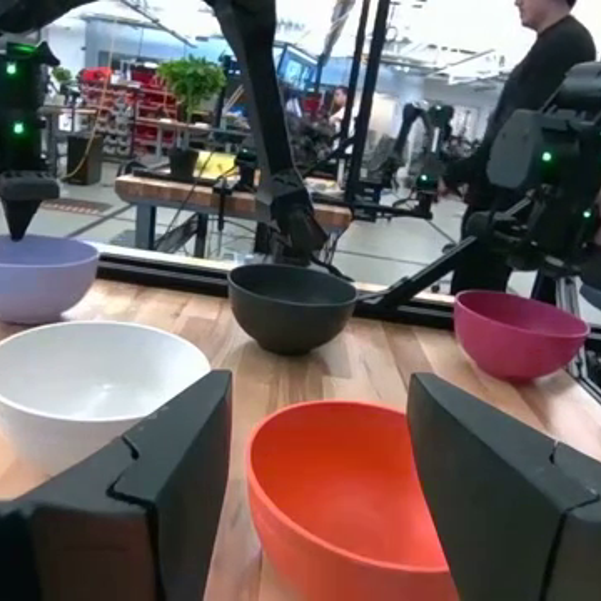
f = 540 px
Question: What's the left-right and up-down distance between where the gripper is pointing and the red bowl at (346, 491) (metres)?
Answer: 0.035 m right, 0.194 m down

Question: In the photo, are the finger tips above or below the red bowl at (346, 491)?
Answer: above

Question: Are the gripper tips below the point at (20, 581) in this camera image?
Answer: no

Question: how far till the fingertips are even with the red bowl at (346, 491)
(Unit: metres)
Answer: 0.212 m

